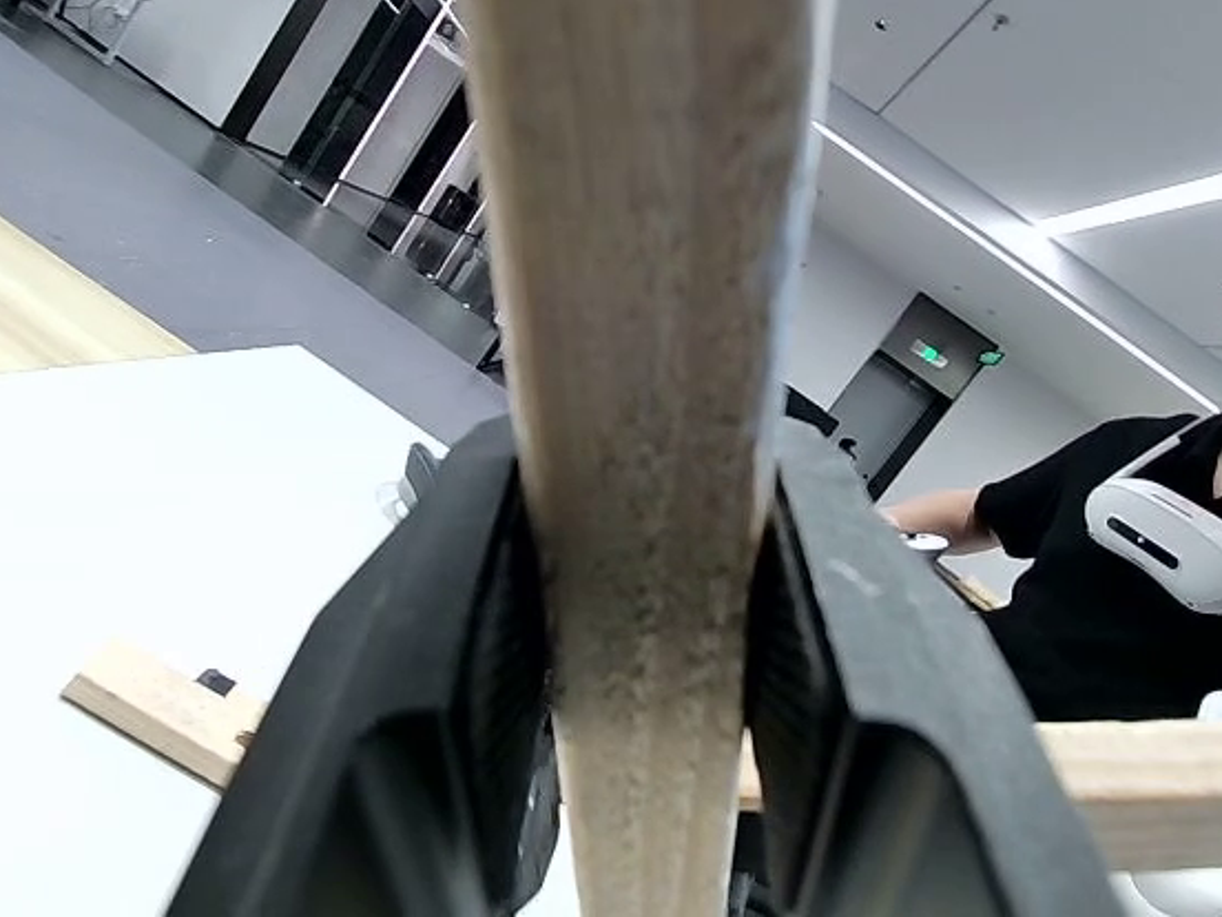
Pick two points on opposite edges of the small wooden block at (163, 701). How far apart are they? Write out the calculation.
Actual span ≈ 4.6 cm
Endpoints: (141, 742), (180, 673)
Apparent span = √((180 - 141)² + (742 - 673)²) = 79 px
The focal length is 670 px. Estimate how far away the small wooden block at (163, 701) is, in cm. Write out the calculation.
Distance = focal length × actual span / apparent span = 670 × 4.6 / 79 = 39.0 cm
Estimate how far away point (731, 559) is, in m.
0.066
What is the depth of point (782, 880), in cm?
6.6
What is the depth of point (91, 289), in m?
0.800
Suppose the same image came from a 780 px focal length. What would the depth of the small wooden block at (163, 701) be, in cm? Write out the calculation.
Distance = focal length × actual span / apparent span = 780 × 4.6 / 79 = 45.4 cm
